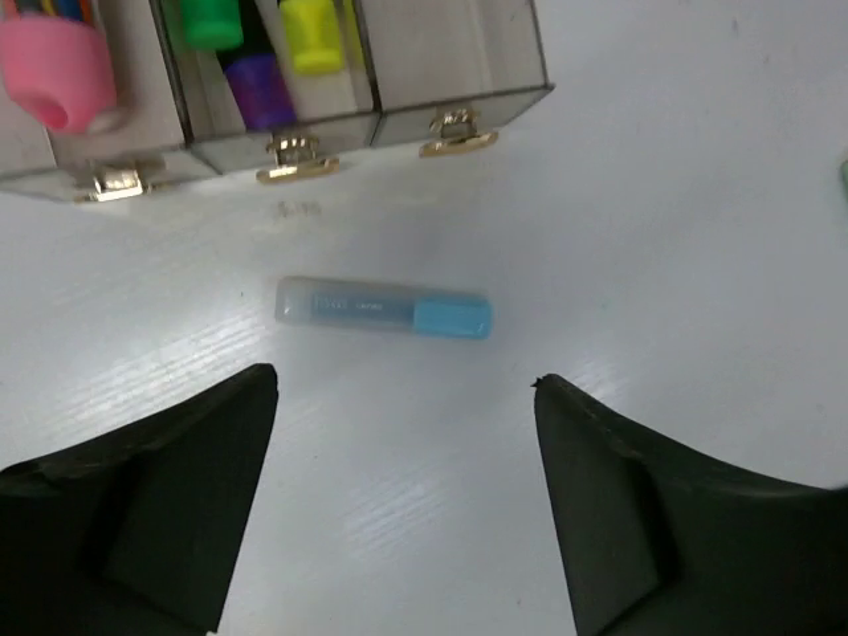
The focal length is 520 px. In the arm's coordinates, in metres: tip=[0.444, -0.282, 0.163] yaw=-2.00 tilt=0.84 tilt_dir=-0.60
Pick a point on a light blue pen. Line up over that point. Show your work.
Light blue pen: pixel (308, 301)
Going straight down, the gripper lands at: (365, 338)
Gap right in the picture ≈ -0.032 m
Gap up in the picture ≈ 0.021 m
Picture right, in the arm's axes = (cos(yaw), sin(yaw)) = (cos(-2.00), sin(-2.00)) = (-0.416, -0.909)
Picture up, in the arm's axes = (-sin(yaw), cos(yaw)) = (0.909, -0.416)
Move = gap right × picture right + gap up × picture up = -0.032 × (-0.416, -0.909) + 0.021 × (0.909, -0.416) = (0.032, 0.020) m
Goal = tip + move = (0.444, -0.282) + (0.032, 0.020) = (0.476, -0.262) m
Distance to move = √(0.032² + 0.020²) = 0.038 m
Lined up before the move (within 0.02 m)? 0.038 ≥ 0.02, so no
